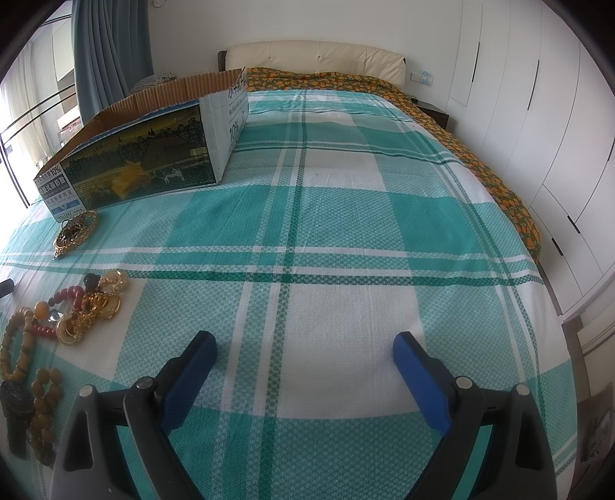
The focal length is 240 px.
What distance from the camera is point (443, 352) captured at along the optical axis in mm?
108

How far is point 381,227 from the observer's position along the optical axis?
0.546 ft

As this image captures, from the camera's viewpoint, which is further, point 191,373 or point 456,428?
point 191,373

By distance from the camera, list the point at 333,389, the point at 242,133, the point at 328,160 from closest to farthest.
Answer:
the point at 333,389, the point at 328,160, the point at 242,133

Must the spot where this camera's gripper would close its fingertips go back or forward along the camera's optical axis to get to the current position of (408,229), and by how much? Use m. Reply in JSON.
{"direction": "forward", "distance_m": 0.037}

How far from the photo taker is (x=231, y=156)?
238mm

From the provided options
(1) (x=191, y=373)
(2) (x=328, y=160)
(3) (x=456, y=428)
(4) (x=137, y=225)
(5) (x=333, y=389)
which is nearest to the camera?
(3) (x=456, y=428)

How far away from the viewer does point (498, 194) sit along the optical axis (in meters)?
0.725

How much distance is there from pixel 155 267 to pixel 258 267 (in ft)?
0.255

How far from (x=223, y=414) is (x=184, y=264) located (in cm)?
9.9

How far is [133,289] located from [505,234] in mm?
316

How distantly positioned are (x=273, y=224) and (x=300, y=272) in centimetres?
4.7

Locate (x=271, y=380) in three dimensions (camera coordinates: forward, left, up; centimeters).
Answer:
(10.3, 1.5, -5.4)

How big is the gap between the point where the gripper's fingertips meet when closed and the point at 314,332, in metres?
0.012

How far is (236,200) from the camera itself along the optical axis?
0.607 ft

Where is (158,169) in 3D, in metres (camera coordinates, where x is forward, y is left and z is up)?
(0.177, 0.135, 0.090)

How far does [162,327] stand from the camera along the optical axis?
11.8 cm

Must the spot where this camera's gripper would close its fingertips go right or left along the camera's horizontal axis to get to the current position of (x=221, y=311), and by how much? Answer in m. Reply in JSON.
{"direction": "left", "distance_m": 0.047}

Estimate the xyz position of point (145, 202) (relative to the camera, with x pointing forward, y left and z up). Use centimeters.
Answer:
(19.3, 15.8, 6.5)

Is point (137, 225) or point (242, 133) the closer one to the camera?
point (137, 225)

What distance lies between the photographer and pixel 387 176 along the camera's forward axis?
21.1 centimetres

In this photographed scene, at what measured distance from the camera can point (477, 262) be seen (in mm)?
145

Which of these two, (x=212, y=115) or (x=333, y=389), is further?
(x=212, y=115)

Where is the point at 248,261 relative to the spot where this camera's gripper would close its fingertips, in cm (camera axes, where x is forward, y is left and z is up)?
(1.8, 3.6, 4.0)

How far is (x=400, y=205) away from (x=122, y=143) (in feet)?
0.838

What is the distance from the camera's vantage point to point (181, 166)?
0.591 feet

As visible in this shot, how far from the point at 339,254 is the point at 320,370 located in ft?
0.243
